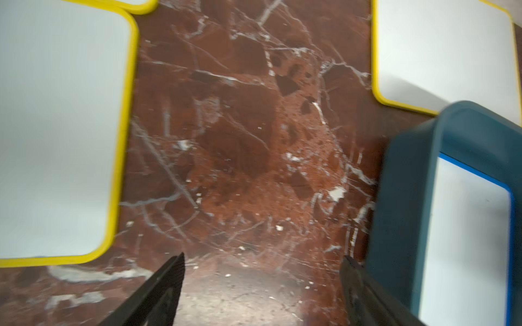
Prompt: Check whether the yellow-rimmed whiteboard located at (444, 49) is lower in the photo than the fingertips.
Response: no

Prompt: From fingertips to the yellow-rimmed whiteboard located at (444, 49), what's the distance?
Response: about 39.8 centimeters

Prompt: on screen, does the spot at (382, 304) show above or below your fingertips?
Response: below

